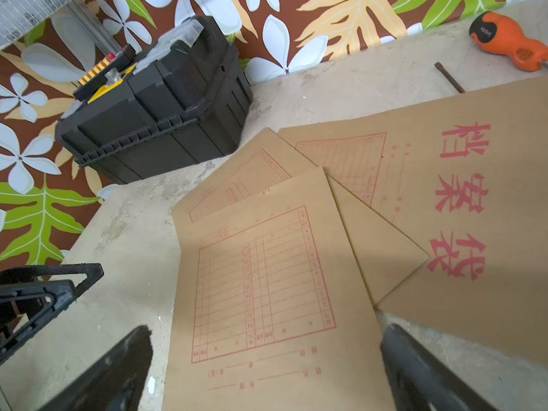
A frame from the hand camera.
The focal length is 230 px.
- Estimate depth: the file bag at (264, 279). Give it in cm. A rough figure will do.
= 28
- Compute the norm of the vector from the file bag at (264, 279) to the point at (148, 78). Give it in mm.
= 334
